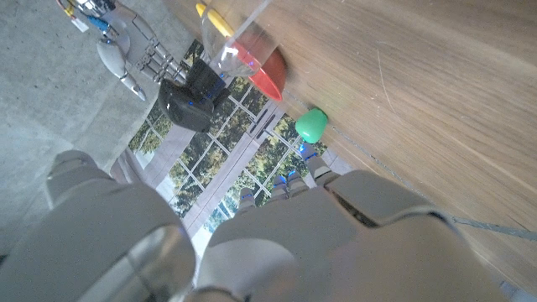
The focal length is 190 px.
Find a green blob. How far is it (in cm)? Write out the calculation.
Position in the image: (310, 125)
Opposite edges: (303, 115), (321, 134)
Span in pixels = sqrt((321 - 303)**2 + (134 - 115)**2) = 26 px
Physical span ~ 5.9 cm
Depth = focal length * physical span / span in pixels = 190 * 5.9 / 26 = 43.1 cm
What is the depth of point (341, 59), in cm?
23.8
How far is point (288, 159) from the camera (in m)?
0.774
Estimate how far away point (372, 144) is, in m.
0.387
